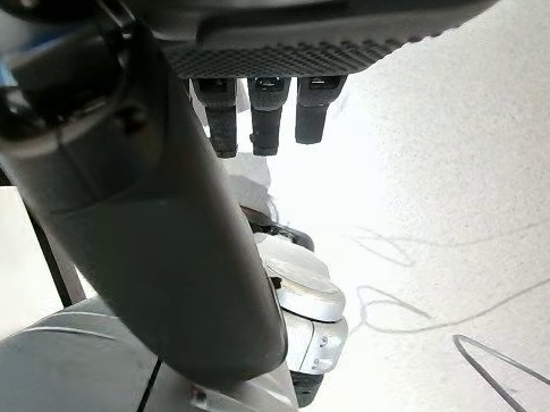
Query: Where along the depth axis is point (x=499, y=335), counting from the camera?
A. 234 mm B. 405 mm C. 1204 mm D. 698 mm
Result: D
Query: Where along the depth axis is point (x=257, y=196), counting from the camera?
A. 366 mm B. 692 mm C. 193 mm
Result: B
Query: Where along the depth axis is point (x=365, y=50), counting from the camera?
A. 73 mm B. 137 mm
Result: A
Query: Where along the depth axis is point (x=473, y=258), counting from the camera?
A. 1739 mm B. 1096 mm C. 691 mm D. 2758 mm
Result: C
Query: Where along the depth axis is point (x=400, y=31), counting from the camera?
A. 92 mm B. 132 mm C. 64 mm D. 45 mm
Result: C
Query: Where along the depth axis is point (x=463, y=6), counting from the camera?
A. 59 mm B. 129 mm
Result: A
